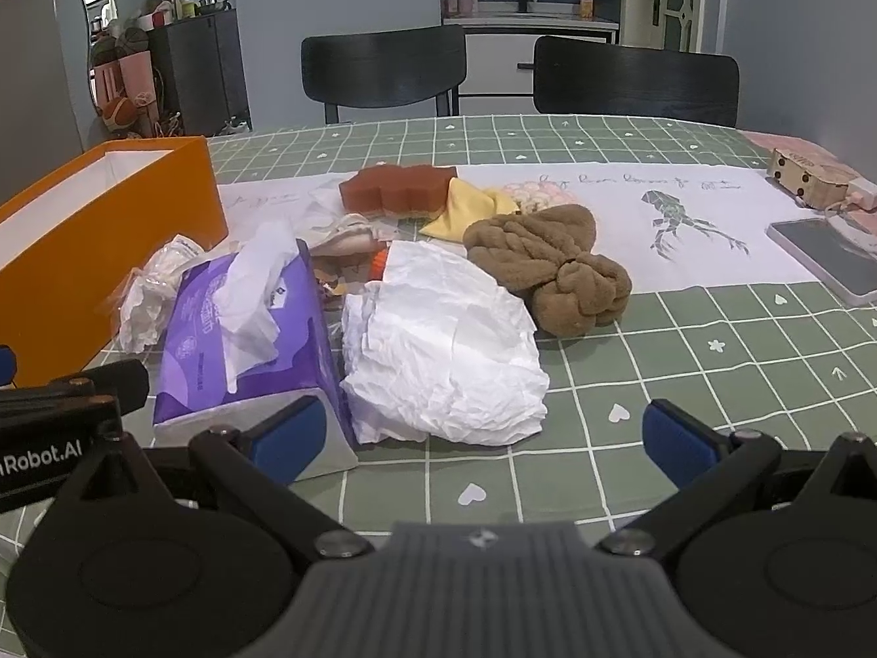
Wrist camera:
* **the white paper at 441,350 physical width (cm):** 12
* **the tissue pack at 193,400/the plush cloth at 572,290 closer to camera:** tissue pack
